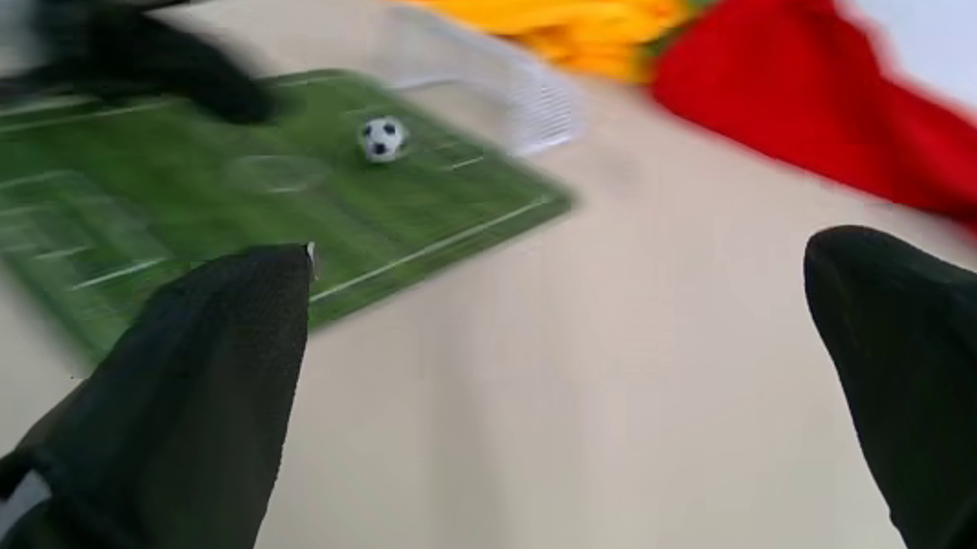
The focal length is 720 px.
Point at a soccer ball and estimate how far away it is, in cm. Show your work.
Pixel: (385, 136)
Edges: (361, 139), (407, 139)
Span in the image = 407 − 361 = 46 px
Actual span ≈ 2.4 cm
Depth = focal length × actual span / span in the image = 720 × 2.4 / 46 = 37.6 cm
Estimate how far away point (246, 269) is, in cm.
8.4
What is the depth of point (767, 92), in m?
0.523
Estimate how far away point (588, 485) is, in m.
0.216
